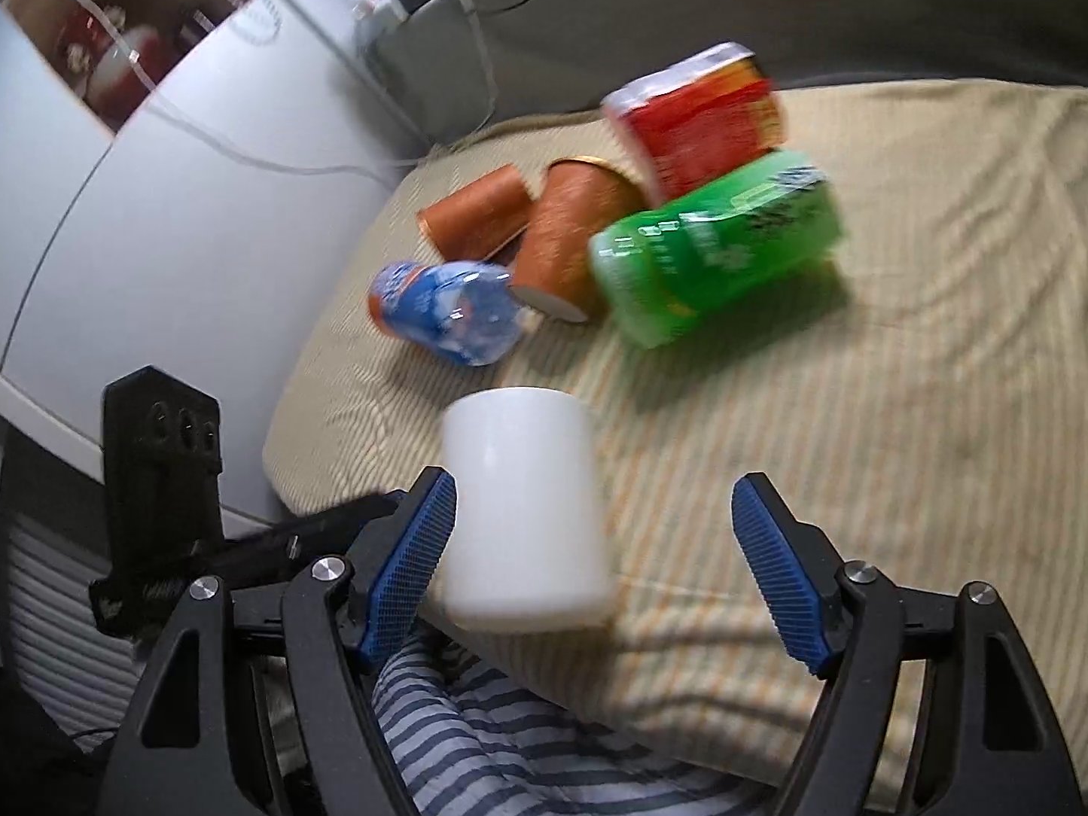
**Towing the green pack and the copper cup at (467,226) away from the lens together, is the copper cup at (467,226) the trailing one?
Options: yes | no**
no

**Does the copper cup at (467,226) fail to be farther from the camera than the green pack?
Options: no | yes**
no

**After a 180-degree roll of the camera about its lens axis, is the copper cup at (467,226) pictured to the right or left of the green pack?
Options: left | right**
right

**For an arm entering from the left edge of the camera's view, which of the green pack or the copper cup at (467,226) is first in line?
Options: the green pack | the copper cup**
the copper cup

